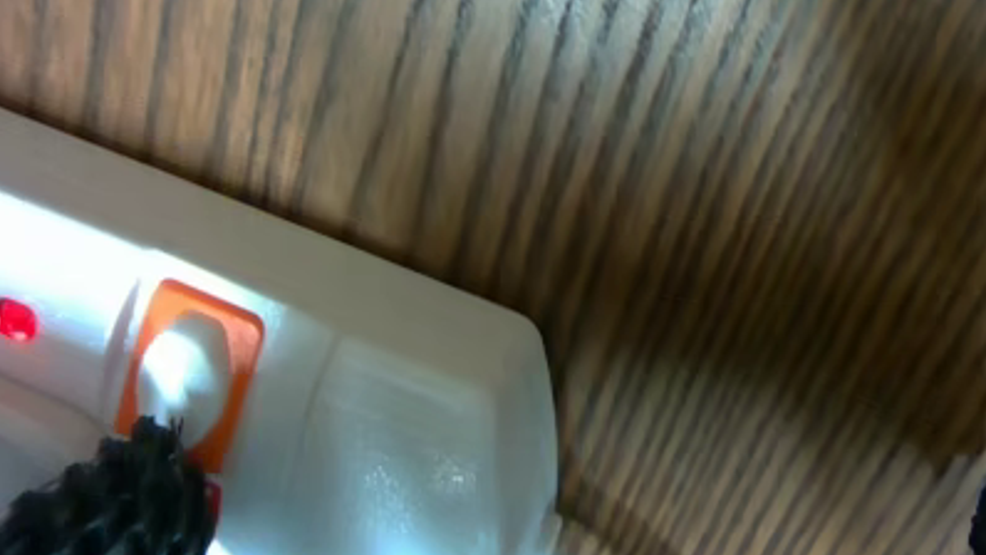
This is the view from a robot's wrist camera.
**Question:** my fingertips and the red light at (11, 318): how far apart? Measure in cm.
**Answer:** 7.8 centimeters, roughly.

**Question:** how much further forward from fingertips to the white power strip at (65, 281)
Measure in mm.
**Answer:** 13 millimeters along the approach axis.

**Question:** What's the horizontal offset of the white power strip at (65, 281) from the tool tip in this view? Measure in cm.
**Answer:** Maybe 6.8 centimeters to the left.

